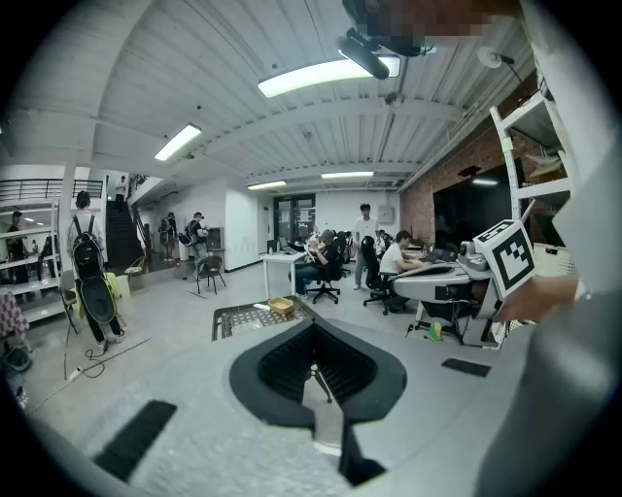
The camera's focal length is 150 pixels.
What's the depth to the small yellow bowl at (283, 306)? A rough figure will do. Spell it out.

ninety-eight centimetres

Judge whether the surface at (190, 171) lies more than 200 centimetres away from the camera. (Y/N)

Y

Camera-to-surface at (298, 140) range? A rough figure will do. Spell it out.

two hundred forty-two centimetres

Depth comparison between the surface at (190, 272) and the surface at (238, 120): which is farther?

the surface at (190, 272)

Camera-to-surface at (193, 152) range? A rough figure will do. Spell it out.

two hundred twenty-three centimetres

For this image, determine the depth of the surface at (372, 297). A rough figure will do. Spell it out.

two hundred forty centimetres

